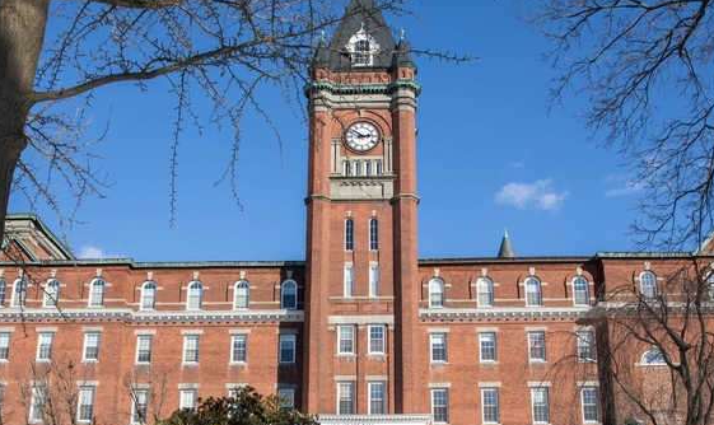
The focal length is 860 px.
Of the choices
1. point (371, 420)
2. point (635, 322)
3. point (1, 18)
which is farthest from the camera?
point (371, 420)

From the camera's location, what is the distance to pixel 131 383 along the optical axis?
153 feet

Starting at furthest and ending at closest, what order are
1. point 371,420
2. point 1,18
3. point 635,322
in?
point 371,420, point 635,322, point 1,18

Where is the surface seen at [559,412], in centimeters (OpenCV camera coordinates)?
(1067, 1058, 4407)

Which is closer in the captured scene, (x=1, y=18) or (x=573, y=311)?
(x=1, y=18)

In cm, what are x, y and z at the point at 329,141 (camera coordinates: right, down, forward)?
(-153, -392, 4825)

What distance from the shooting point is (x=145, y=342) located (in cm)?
4799

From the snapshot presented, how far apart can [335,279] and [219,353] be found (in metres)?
7.75

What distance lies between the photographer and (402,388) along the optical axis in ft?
141

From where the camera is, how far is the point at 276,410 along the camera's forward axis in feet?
42.8

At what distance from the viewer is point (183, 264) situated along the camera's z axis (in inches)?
1940

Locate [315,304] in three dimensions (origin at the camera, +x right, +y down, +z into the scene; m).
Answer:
(-2.17, 4.81, 44.69)

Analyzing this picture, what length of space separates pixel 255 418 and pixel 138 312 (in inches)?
1476

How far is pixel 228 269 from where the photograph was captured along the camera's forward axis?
48947 millimetres

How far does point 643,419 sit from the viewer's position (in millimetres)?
40908

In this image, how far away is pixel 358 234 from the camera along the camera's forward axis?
4630 cm

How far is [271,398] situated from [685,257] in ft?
32.1

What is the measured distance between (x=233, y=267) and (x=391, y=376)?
11400mm

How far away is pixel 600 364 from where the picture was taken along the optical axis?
111 ft

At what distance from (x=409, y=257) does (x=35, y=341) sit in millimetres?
20832

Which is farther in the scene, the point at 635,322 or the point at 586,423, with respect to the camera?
the point at 586,423

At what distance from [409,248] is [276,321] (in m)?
8.48
